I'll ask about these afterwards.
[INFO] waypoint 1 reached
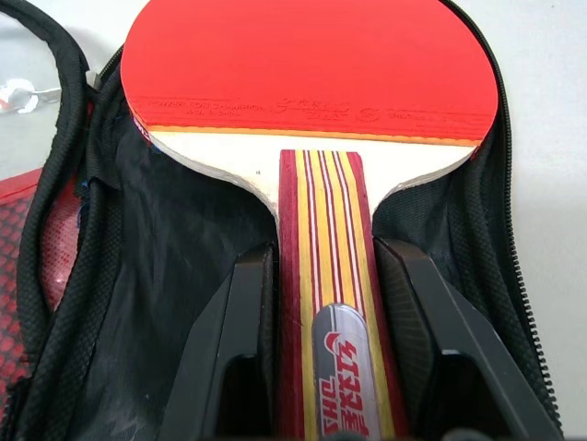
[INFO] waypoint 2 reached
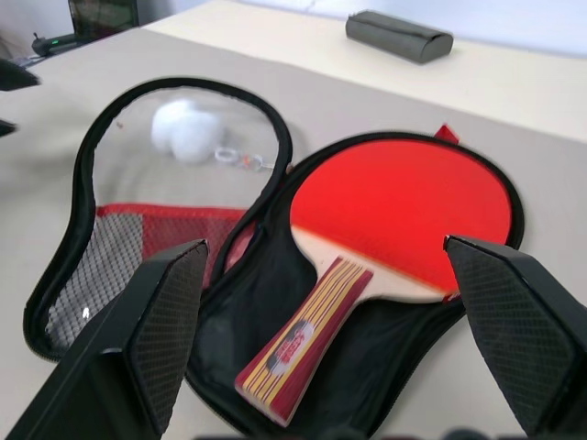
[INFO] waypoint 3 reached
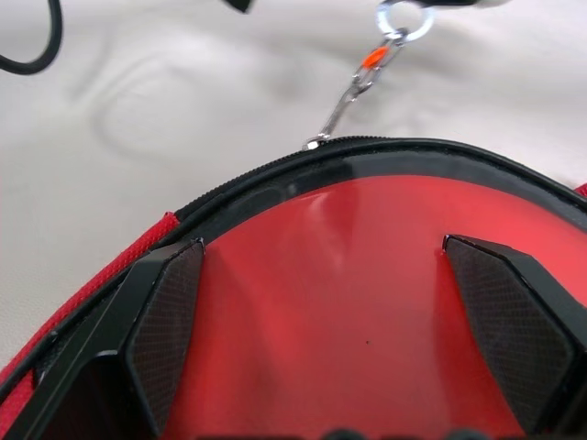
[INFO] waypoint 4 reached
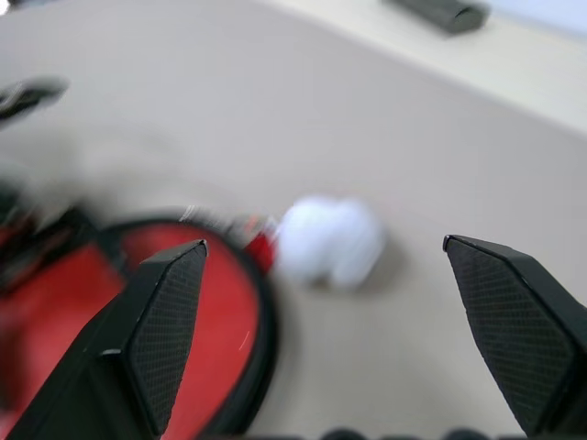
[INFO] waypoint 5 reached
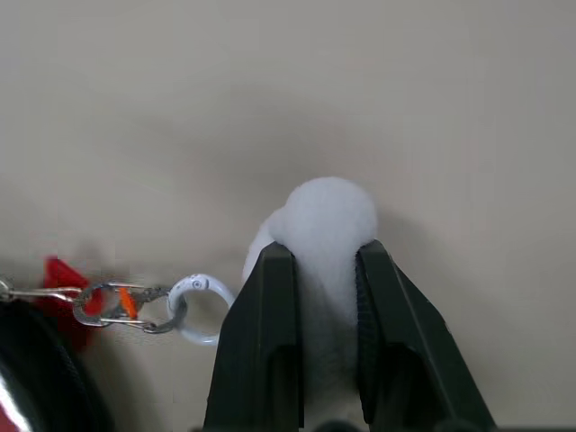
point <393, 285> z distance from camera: 6.8cm
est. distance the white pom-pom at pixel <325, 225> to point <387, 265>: 1.6cm
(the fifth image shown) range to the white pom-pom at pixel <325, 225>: 7.8cm
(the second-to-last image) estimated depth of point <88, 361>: 5.7cm
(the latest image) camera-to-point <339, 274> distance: 7.6cm
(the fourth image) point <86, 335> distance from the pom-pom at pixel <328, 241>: 16.8cm
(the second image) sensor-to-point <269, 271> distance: 24.0cm
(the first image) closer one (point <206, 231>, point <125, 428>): point <125, 428>
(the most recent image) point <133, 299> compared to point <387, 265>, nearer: point <387, 265>
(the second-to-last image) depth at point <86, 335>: 6.3cm
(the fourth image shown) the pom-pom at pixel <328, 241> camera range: 22.0cm
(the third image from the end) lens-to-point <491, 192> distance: 11.9cm
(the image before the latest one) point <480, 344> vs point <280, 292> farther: point <280, 292>
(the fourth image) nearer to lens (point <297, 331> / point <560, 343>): point <560, 343>
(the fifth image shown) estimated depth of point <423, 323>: 6.3cm
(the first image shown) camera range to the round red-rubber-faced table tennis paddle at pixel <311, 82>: 12.3cm
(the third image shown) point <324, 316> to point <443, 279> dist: 3.6cm
